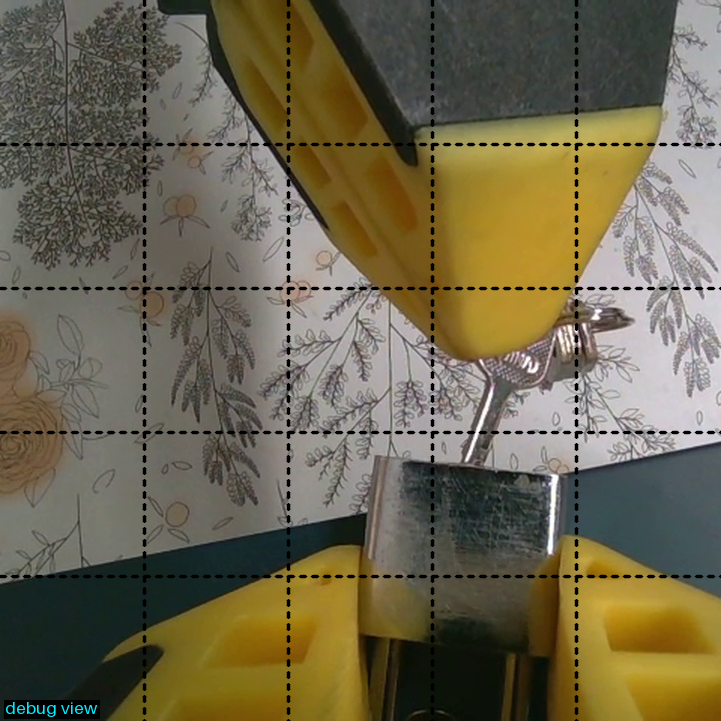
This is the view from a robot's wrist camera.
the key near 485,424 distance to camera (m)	0.101
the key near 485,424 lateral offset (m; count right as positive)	0.005
